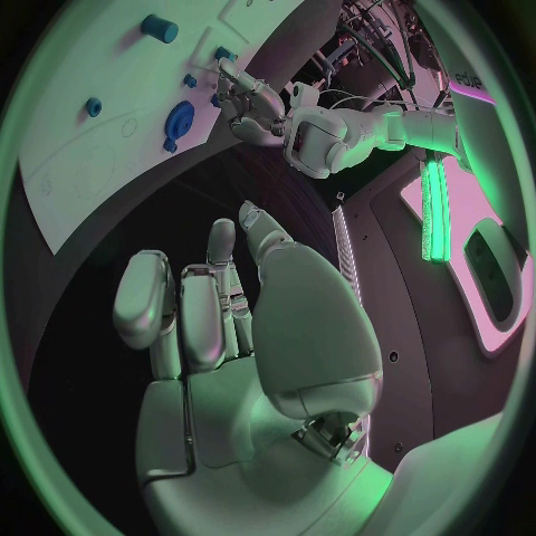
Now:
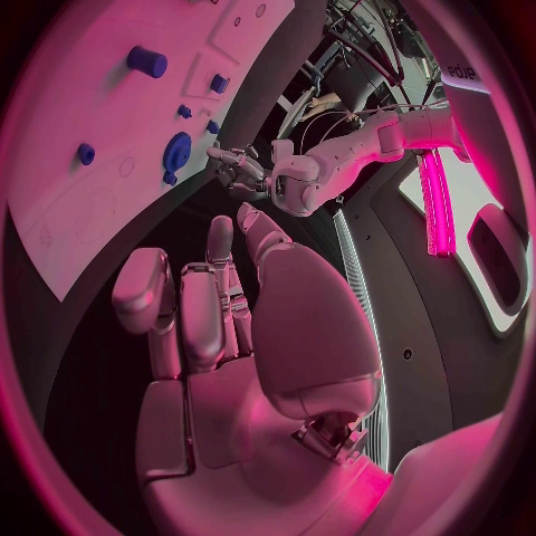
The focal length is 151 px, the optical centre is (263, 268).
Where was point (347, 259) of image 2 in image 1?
[343, 257]
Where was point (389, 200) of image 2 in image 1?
[388, 203]
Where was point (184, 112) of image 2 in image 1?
[190, 81]
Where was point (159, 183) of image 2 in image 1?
[159, 149]
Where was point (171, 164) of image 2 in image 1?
[172, 132]
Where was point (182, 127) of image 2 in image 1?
[186, 96]
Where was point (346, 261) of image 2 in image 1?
[341, 259]
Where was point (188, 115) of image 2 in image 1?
[193, 85]
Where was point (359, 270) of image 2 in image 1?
[353, 269]
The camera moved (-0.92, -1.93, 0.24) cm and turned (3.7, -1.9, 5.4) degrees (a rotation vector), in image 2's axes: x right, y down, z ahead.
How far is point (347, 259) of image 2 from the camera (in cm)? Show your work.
Same point in image 1: (343, 257)
Lens distortion: too large to triangulate
Depth by eye ≈ 207.6 cm
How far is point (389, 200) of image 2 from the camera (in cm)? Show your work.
Same point in image 1: (388, 203)
Lens distortion: too large to triangulate
Depth by eye ≈ 178.7 cm
